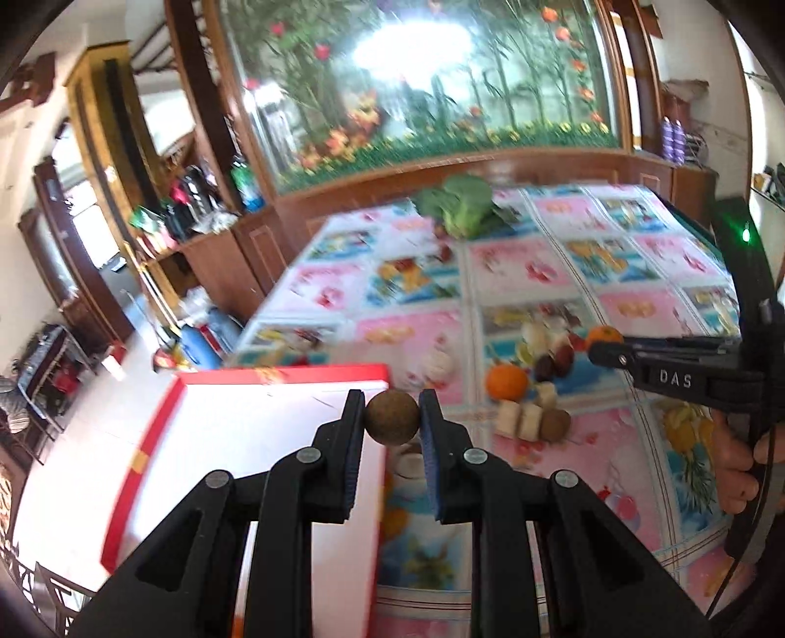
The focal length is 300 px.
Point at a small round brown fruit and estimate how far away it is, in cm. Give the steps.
Position in the image: (392, 417)
Edge pixels: (392, 387), (392, 446)
Apparent span = 446 - 387 = 59 px
Physical span ≈ 2.4 cm
Distance = focal length · physical span / apparent span = 300 · 2.4 / 59 = 12.2 cm
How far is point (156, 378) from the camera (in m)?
1.693
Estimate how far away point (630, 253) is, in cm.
32.8
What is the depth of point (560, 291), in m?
0.307
